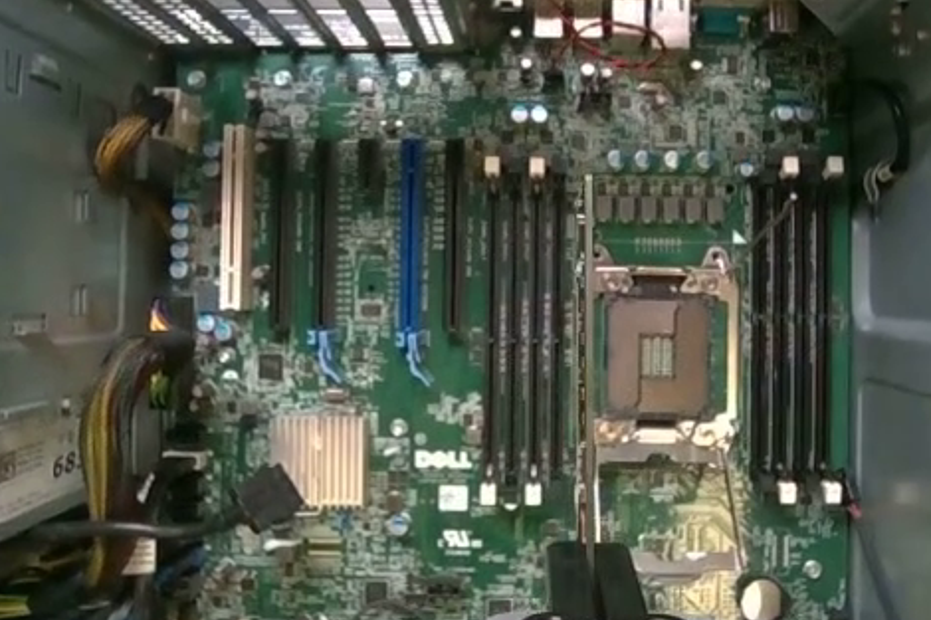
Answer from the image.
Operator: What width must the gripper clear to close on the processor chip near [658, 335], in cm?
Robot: Roughly 4.8 cm.
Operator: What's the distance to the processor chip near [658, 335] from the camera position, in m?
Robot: Around 0.368 m.
